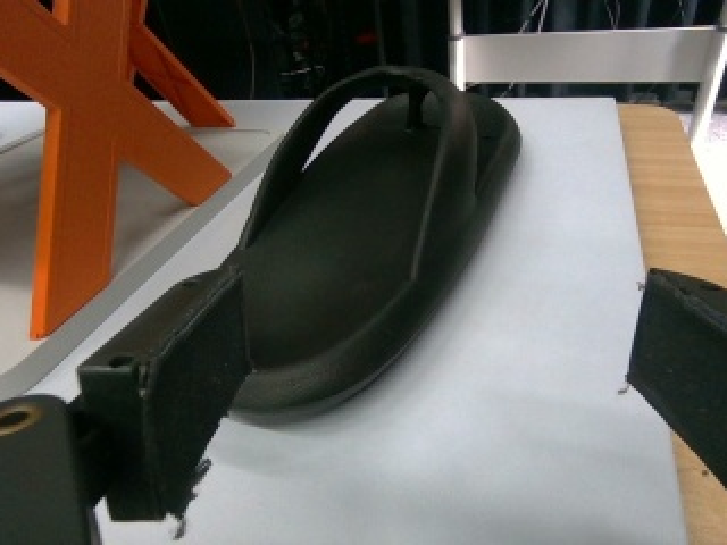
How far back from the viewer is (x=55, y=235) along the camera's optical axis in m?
0.20

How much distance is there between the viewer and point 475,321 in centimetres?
20.0

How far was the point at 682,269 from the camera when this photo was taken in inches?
9.17

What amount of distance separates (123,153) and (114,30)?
0.171 feet

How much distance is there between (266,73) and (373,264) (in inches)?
66.92

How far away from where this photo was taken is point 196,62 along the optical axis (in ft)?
5.94

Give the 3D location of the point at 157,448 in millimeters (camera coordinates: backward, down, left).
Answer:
(-68, 24, 28)

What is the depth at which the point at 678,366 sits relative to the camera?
0.273ft

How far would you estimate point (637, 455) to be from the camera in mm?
145

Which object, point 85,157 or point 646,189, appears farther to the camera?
point 646,189

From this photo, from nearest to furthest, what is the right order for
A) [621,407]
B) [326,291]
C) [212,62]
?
[621,407], [326,291], [212,62]

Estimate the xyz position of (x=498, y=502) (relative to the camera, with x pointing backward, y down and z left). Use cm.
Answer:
(-14.0, 6.7, -3.9)

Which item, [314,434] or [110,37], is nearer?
[314,434]

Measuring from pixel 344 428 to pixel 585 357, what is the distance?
0.301 ft

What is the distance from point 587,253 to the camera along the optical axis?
22.7cm

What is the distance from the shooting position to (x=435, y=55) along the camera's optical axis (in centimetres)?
163.9

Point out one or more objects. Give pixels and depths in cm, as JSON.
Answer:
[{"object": "wood-edged board", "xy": [664, 194], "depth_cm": 28.8}]

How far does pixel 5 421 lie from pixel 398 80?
0.26 m
